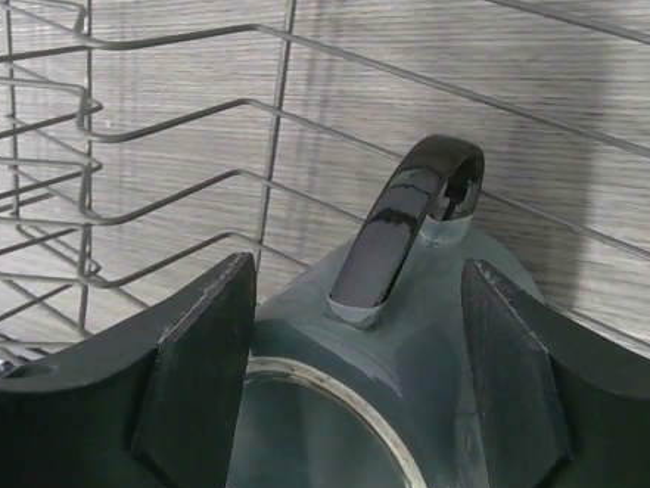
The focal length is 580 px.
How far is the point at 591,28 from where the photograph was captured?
0.173 metres

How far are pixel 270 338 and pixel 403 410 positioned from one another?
35 mm

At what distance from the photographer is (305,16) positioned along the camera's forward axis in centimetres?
22.6

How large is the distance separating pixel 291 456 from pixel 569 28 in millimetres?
152

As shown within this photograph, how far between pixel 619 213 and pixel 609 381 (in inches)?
5.55

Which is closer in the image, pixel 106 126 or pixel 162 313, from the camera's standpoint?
pixel 162 313

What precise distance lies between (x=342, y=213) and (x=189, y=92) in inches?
3.75

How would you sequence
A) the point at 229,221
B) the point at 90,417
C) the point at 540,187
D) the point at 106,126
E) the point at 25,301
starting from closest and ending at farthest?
the point at 90,417 < the point at 540,187 < the point at 229,221 < the point at 106,126 < the point at 25,301

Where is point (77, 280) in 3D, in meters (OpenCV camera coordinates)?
(-0.154, 0.022, 0.375)

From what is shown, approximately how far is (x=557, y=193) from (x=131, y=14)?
0.212m

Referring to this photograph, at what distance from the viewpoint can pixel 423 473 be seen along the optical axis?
5.00 inches

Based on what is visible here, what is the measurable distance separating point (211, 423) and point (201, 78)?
19.5cm

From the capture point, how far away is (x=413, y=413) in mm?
126

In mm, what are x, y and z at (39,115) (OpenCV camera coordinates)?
(-166, -75, 343)

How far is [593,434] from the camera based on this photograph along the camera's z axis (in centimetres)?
6.2

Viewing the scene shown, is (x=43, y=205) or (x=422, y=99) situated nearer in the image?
(x=422, y=99)

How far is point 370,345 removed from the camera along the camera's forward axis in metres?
0.131

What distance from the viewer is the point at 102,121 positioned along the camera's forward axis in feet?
1.031

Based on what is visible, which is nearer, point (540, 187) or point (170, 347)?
point (170, 347)

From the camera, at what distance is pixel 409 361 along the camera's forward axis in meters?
0.132

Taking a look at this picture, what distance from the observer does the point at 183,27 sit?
0.857 ft

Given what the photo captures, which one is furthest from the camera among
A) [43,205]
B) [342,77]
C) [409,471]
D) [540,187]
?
[43,205]

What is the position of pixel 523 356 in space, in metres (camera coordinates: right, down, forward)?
(0.031, 0.017, 0.090)
